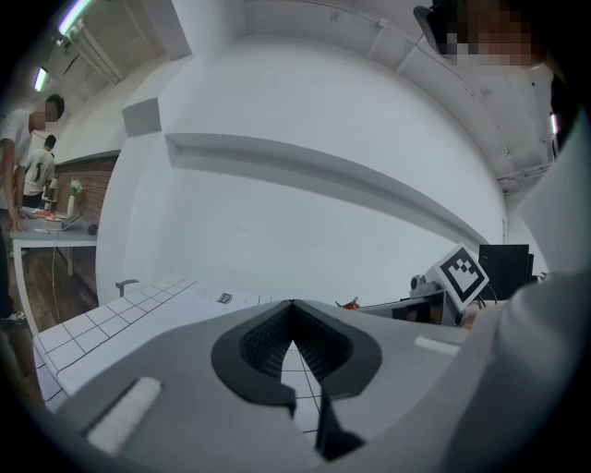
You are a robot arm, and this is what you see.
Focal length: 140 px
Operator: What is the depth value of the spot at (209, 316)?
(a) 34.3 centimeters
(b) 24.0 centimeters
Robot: a
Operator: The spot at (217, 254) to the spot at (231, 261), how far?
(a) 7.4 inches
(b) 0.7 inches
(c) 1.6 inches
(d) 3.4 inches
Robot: d
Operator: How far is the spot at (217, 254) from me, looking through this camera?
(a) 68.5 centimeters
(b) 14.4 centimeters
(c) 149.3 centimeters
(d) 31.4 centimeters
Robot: a
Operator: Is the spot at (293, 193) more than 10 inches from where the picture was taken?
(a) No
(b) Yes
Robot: b
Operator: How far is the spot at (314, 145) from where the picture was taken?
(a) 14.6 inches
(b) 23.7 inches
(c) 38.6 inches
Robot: b
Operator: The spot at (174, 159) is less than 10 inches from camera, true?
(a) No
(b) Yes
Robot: a
